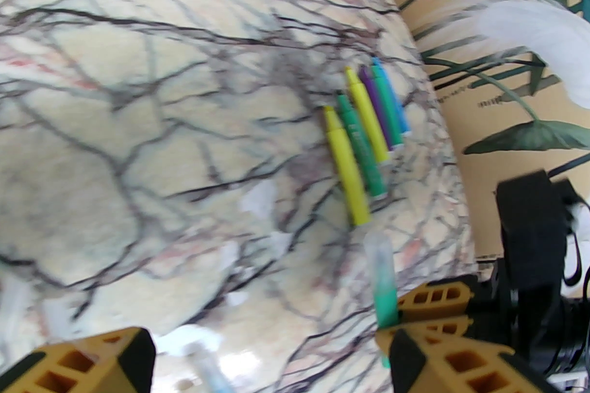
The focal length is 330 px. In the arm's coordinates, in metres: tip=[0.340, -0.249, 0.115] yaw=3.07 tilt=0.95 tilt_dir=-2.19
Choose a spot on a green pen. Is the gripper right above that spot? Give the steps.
Green pen: pixel (361, 146)
Spot straight below the gripper: (149, 307)
Error right in the image ≈ 0.202 m
Error up in the image ≈ 0.151 m
Image right, in the arm's axes = (cos(yaw), sin(yaw)) = (cos(3.07), sin(3.07)) = (-0.997, 0.072)
Image up, in the arm's axes = (-sin(yaw), cos(yaw)) = (-0.072, -0.997)
Move = error right * image right + error up * image up = 0.202 * (-0.997, 0.072) + 0.151 * (-0.072, -0.997) = (-0.212, -0.136) m
Goal = tip + move = (0.340, -0.249) + (-0.212, -0.136) = (0.128, -0.385) m
Distance to move = sqrt((-0.212)^2 + (-0.136)^2) = 0.252 m
Lined up (within 0.02 m)? 0.252 >= 0.02, so no
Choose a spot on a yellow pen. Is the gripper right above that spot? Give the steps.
Yellow pen: pixel (337, 138)
Spot straight below the gripper: (149, 307)
Error right in the image ≈ 0.161 m
Error up in the image ≈ 0.148 m
Image right, in the arm's axes = (cos(yaw), sin(yaw)) = (cos(3.07), sin(3.07)) = (-0.997, 0.072)
Image up, in the arm's axes = (-sin(yaw), cos(yaw)) = (-0.072, -0.997)
Move = error right * image right + error up * image up = 0.161 * (-0.997, 0.072) + 0.148 * (-0.072, -0.997) = (-0.171, -0.136) m
Goal = tip + move = (0.340, -0.249) + (-0.171, -0.136) = (0.169, -0.385) m
Distance to move = sqrt((-0.171)^2 + (-0.136)^2) = 0.218 m
Lined up (within 0.02 m)? 0.218 >= 0.02, so no
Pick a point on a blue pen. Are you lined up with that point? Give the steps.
Blue pen: pixel (402, 119)
Spot straight below the gripper: (149, 307)
Error right in the image ≈ 0.299 m
Error up in the image ≈ 0.217 m
Image right, in the arm's axes = (cos(yaw), sin(yaw)) = (cos(3.07), sin(3.07)) = (-0.997, 0.072)
Image up, in the arm's axes = (-sin(yaw), cos(yaw)) = (-0.072, -0.997)
Move = error right * image right + error up * image up = 0.299 * (-0.997, 0.072) + 0.217 * (-0.072, -0.997) = (-0.314, -0.195) m
Goal = tip + move = (0.340, -0.249) + (-0.314, -0.195) = (0.026, -0.444) m
Distance to move = sqrt((-0.314)^2 + (-0.195)^2) = 0.370 m
Lined up (within 0.02 m)? 0.370 >= 0.02, so no
